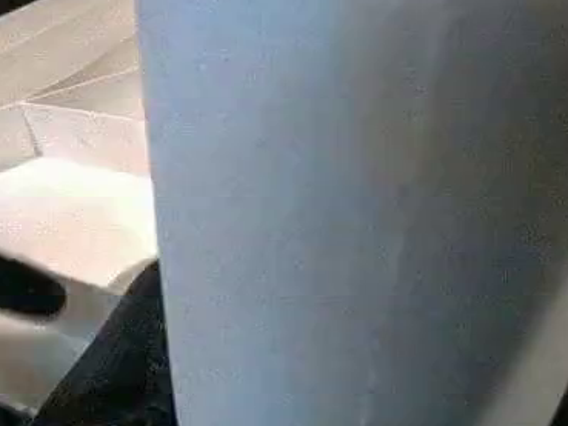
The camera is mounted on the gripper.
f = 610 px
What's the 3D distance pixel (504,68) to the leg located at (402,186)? Roughly 1.0 cm.
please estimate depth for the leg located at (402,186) Roughly 4.5 cm.
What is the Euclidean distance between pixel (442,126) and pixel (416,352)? Roughly 2.0 cm.
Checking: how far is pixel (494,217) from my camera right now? Roughly 4.6 cm.
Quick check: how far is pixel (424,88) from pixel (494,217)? Roughly 1.2 cm.
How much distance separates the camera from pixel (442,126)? Roughly 4.2 cm.
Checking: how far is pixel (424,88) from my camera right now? Roughly 4.1 cm.
